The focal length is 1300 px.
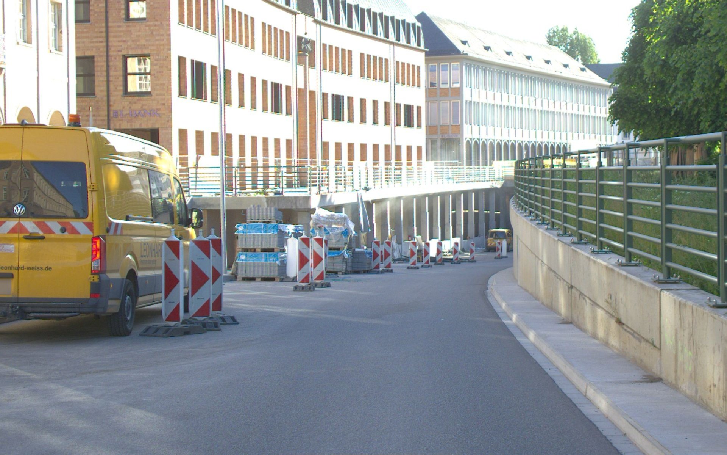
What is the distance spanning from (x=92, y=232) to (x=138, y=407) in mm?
5120

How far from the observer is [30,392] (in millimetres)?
10751

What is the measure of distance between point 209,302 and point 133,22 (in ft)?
170

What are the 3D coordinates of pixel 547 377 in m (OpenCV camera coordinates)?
(1.71, 1.41, 11.95)

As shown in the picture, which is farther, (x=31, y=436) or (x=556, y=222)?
(x=556, y=222)

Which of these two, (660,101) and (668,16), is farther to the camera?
(660,101)

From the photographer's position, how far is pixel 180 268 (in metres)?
16.2

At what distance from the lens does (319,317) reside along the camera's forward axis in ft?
63.0

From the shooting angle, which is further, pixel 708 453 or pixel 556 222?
pixel 556 222

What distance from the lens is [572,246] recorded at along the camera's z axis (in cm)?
1782

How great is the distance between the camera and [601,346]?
44.3 ft

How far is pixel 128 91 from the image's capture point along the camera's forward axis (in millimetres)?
66984

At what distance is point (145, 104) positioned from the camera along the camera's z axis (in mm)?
66864

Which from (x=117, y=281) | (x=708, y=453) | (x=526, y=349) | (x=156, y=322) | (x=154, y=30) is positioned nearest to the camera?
(x=708, y=453)

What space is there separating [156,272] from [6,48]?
32370 millimetres

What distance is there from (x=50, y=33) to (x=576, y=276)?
125 feet

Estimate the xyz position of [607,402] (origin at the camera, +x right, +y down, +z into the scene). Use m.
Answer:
(1.90, 1.38, 10.02)

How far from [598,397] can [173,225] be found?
8613 millimetres

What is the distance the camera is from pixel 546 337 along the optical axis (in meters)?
15.0

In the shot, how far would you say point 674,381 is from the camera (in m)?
10.4

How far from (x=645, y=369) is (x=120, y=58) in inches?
2292

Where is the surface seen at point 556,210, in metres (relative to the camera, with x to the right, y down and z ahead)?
(3.45, -0.22, 22.87)

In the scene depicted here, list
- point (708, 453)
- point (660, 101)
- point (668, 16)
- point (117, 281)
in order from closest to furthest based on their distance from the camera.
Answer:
point (708, 453) → point (117, 281) → point (668, 16) → point (660, 101)
